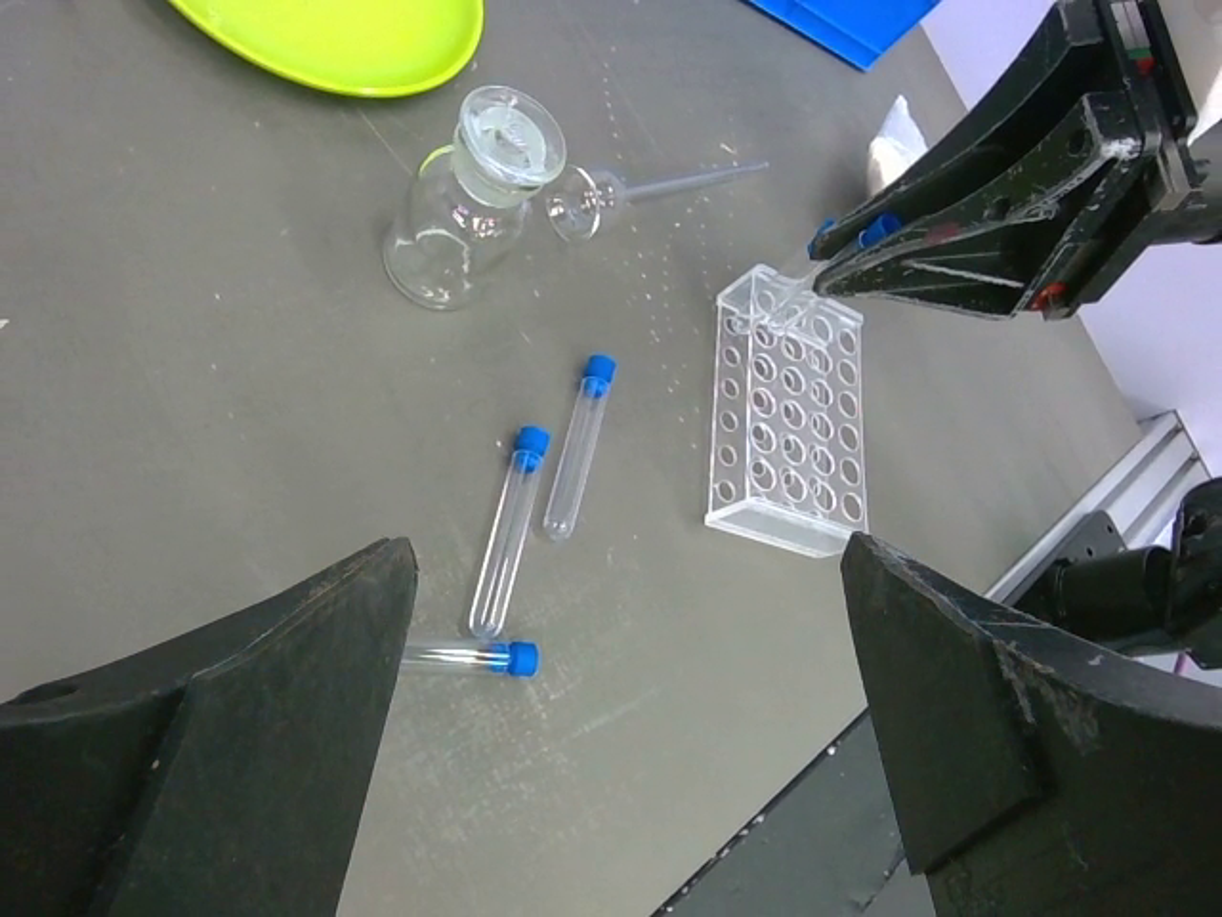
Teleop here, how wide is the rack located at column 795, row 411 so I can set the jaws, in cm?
Maybe 7.8 cm.
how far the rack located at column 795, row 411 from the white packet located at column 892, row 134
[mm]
Close to 251 mm.
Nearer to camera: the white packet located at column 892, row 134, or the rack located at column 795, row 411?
The rack is closer to the camera.
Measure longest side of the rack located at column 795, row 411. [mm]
Probably 139 mm.
